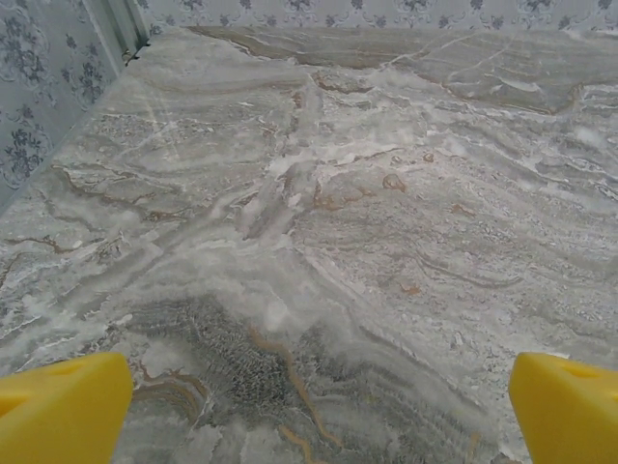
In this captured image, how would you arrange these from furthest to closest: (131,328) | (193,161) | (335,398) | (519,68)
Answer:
(519,68)
(193,161)
(131,328)
(335,398)

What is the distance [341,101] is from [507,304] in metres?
0.192

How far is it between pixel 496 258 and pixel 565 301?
0.116 ft

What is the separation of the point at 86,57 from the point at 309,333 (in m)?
0.386

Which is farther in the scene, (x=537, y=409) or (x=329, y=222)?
(x=329, y=222)

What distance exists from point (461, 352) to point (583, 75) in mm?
272

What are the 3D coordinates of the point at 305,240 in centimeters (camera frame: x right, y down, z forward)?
(-0.4, 0.4, 20.7)

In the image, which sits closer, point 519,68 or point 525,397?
point 525,397

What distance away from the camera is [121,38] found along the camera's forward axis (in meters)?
0.414

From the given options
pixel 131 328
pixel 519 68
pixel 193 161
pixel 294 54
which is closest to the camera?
pixel 131 328

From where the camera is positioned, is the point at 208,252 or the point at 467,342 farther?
the point at 208,252

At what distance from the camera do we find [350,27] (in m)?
0.399

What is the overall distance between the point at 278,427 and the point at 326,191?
0.433ft

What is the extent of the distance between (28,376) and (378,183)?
0.194 m

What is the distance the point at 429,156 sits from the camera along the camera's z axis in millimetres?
247

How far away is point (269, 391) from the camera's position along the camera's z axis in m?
0.157

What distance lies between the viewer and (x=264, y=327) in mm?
176

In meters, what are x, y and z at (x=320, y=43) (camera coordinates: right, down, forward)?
(0.006, -0.180, 0.359)

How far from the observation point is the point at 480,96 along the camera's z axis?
0.950 feet

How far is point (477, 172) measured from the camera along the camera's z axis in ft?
0.772

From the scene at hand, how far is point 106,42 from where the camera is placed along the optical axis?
16.06 inches

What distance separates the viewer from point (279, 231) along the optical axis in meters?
0.212

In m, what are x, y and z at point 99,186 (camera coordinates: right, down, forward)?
(-0.138, -0.030, 0.243)
